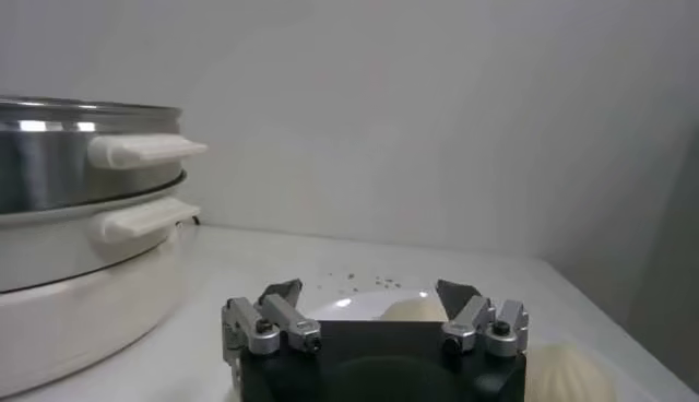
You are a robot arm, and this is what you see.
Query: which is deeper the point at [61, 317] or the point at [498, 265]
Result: The point at [498, 265].
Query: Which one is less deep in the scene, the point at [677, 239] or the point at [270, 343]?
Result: The point at [270, 343].
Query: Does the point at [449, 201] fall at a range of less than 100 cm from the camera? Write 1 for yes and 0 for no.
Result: 1
